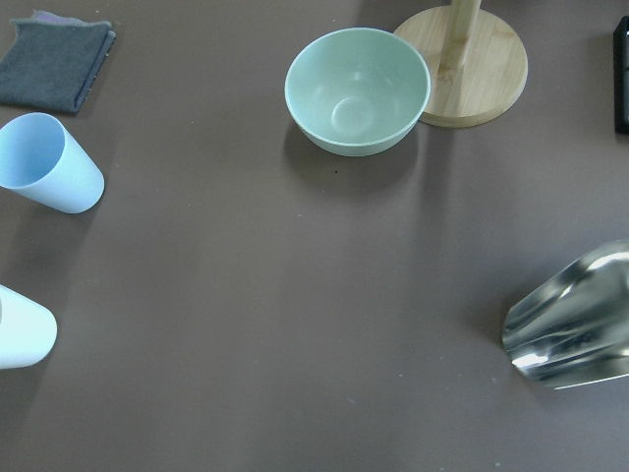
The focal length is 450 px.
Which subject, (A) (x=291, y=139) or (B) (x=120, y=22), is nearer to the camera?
(A) (x=291, y=139)

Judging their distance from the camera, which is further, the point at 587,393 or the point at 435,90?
the point at 435,90

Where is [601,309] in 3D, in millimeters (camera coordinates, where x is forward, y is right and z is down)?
(356, 225, 59)

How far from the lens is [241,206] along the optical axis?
45.3 centimetres

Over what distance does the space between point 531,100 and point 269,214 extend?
288 millimetres

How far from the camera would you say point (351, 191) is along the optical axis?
0.446 meters

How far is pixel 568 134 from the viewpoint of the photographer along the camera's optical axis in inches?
17.39

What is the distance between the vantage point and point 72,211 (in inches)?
18.17

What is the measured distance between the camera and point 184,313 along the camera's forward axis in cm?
42.1

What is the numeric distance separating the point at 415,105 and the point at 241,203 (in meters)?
0.192

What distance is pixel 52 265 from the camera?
453mm

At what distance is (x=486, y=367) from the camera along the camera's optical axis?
377mm

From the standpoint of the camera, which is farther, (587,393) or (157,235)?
(157,235)

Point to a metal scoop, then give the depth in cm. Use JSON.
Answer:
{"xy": [575, 329], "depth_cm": 35.7}

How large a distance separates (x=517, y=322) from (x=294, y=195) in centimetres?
23.1

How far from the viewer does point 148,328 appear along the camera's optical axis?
0.419 meters

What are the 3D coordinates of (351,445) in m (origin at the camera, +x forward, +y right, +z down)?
(0.367, 0.029, 0.171)

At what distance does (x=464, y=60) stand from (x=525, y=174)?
13.4 cm
